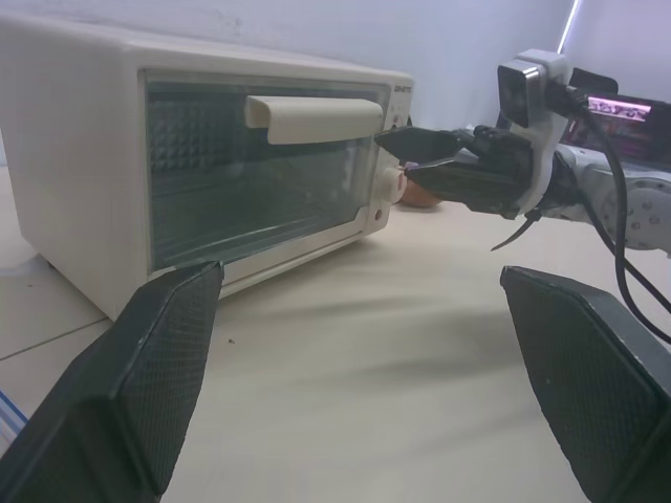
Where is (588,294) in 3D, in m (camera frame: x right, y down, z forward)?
(0.046, 0.008, 0.074)

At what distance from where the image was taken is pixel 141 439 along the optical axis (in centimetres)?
6.2

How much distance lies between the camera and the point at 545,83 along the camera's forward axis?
0.867ft

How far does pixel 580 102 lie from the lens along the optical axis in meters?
0.255

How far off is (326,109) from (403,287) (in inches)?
7.36

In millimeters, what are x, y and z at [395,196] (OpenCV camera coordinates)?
(63, -59, 434)

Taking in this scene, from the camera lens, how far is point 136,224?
8.65 inches

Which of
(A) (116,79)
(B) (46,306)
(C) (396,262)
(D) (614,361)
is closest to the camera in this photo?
(D) (614,361)

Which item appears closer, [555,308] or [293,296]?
[555,308]

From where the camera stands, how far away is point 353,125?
30.3 centimetres

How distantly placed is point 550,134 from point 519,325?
9.26 inches

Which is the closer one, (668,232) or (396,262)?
(668,232)

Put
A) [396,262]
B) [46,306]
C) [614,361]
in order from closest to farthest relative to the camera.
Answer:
1. [614,361]
2. [46,306]
3. [396,262]

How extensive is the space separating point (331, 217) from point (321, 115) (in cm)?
12.5

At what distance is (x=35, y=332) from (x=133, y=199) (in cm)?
13.1

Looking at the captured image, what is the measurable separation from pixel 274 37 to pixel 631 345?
0.771m

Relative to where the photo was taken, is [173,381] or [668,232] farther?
[668,232]

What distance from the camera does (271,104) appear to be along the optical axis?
250mm

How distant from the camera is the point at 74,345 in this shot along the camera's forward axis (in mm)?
259

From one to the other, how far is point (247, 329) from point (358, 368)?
8.5cm

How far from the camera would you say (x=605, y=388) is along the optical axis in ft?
0.214

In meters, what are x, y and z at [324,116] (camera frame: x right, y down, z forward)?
(-0.007, -0.092, 0.278)

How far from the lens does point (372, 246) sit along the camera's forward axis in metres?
0.464
